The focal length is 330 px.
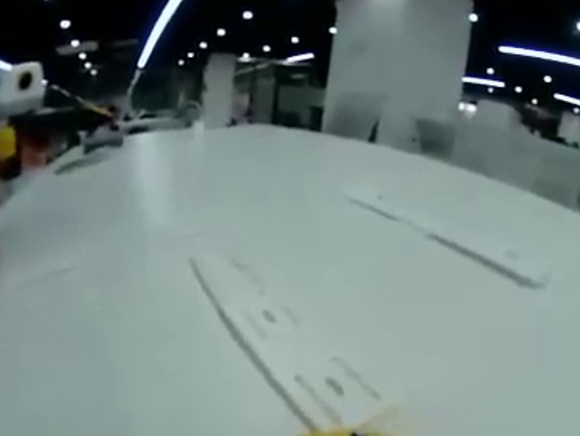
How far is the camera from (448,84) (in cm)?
280.3

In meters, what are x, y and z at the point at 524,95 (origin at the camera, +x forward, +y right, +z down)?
(3.981, 3.561, -2.204)

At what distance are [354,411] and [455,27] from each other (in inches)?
145.67

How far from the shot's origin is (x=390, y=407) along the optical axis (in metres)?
0.118

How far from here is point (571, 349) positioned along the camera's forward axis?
0.448 ft

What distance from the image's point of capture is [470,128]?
102.3cm

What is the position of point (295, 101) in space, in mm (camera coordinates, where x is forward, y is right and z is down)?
(5096, 25, -1907)

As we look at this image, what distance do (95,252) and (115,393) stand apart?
0.180 meters

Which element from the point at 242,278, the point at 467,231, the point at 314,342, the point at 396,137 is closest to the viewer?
the point at 314,342

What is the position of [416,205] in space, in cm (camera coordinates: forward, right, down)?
(39.2, 15.8, -1.9)

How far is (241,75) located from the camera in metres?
5.726

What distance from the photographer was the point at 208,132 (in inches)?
48.98

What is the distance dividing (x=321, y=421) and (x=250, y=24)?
573.0 centimetres

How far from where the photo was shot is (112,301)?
0.636ft

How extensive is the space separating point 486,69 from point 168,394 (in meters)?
5.833

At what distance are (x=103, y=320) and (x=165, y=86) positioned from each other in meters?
6.147

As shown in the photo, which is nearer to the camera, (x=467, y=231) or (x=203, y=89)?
(x=467, y=231)

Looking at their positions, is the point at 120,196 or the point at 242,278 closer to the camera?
the point at 242,278

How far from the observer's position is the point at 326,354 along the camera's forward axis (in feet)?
0.498

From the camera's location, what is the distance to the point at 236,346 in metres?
0.158

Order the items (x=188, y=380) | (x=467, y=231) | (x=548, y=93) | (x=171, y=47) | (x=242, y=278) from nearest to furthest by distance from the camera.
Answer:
(x=188, y=380)
(x=242, y=278)
(x=467, y=231)
(x=548, y=93)
(x=171, y=47)

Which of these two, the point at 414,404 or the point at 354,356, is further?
the point at 354,356

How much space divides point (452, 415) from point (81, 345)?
0.661 ft
